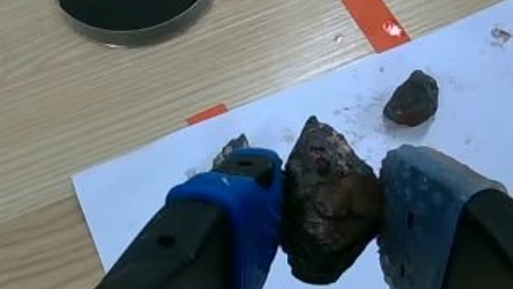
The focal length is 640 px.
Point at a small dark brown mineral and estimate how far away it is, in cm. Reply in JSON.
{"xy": [330, 189], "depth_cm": 12.8}
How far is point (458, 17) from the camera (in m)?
0.334
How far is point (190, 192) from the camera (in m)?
0.116
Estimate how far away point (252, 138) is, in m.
0.300
